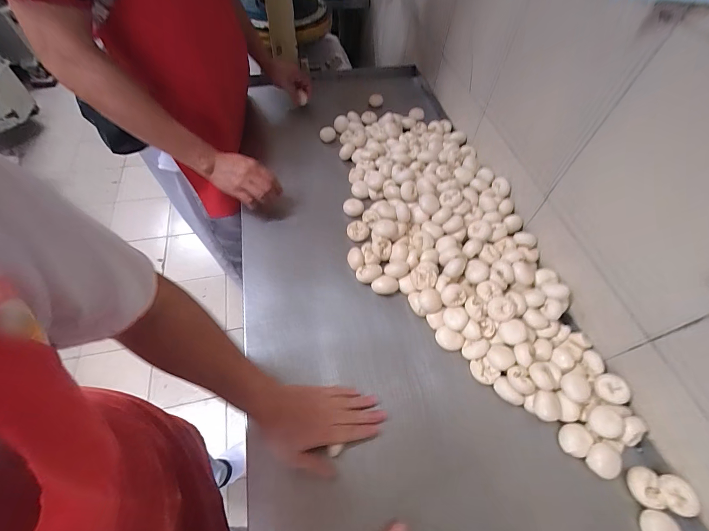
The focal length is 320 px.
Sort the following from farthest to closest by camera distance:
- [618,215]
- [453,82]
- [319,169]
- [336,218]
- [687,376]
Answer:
[453,82]
[319,169]
[336,218]
[618,215]
[687,376]

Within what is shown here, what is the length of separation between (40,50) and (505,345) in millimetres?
914

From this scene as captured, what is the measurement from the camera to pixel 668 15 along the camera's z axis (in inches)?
16.47

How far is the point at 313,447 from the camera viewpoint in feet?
1.544

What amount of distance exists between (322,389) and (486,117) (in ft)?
2.458

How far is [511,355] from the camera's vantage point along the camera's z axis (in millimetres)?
564

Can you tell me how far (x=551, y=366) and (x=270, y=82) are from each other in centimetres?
111.0

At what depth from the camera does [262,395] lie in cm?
44.6

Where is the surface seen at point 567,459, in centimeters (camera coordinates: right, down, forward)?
(33.4, 30.3, 50.5)

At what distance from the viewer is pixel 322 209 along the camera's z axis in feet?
2.682

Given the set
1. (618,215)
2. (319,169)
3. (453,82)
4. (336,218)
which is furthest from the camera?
(453,82)

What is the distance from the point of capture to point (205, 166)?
2.227ft

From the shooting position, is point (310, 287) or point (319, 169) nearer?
point (310, 287)

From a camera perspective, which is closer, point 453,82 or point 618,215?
point 618,215

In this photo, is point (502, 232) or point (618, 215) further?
point (502, 232)

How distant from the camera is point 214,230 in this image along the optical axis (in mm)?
1009

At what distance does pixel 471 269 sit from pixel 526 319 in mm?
136

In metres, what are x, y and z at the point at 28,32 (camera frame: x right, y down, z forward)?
(-0.501, -0.358, 0.496)

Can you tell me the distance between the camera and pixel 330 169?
0.882 m

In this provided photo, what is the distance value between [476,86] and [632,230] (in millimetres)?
543

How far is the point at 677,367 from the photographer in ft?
1.509

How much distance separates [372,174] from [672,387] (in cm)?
68.3

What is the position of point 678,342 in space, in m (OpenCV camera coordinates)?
(0.452, 0.108, 0.451)
